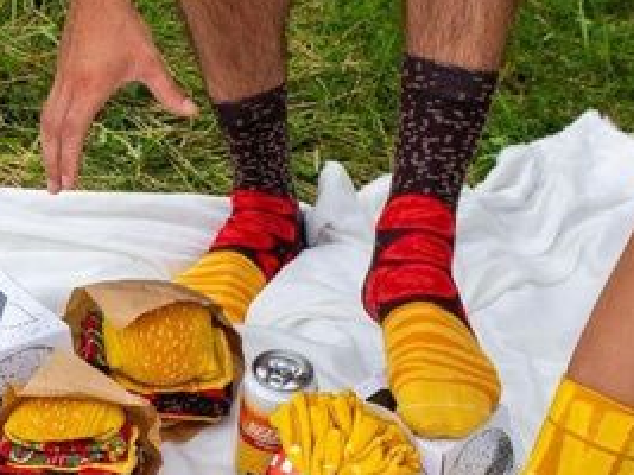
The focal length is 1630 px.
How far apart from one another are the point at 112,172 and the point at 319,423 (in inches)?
42.0

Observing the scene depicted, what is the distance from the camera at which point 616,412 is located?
4.37 feet

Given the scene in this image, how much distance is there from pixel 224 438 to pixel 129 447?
0.23 m

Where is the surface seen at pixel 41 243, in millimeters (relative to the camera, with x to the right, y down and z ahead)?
(-373, 8, 2195)

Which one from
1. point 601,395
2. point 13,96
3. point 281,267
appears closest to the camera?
point 601,395

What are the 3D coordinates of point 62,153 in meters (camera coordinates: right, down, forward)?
(-0.24, -0.08, 1.55)

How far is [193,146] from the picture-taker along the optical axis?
8.65 ft

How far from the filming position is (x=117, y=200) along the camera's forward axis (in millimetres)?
2316

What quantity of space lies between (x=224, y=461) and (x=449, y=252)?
0.41m

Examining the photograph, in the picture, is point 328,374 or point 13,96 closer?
point 328,374

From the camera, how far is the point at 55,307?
2001mm

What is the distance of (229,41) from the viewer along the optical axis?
7.04 feet

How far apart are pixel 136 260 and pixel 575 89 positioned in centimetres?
100

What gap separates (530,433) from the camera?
1.91m

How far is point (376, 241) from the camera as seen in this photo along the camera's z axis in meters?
2.04

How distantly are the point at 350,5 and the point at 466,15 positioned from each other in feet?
3.41

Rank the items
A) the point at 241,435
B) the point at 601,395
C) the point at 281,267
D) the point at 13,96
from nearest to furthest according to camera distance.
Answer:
the point at 601,395 → the point at 241,435 → the point at 281,267 → the point at 13,96

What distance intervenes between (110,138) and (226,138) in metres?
0.44

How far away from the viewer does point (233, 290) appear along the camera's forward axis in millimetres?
2077

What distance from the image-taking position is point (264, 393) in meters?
1.66

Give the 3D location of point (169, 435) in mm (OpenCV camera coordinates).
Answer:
(-163, 220, 1798)

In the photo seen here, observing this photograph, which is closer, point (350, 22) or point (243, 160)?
point (243, 160)
